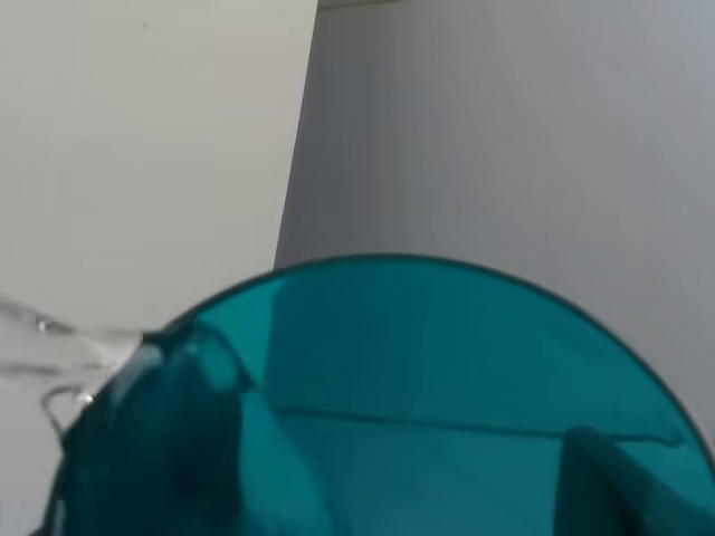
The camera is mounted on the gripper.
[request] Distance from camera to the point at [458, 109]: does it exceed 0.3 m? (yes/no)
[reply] Yes.
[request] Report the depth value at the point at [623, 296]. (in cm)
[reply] 51.0 cm.
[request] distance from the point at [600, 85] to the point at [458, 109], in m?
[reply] 0.116 m.
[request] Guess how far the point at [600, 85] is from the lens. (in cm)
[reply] 55.9 cm.
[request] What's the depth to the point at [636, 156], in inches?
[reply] 21.1 in.
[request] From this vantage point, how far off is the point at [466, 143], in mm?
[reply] 585 mm.
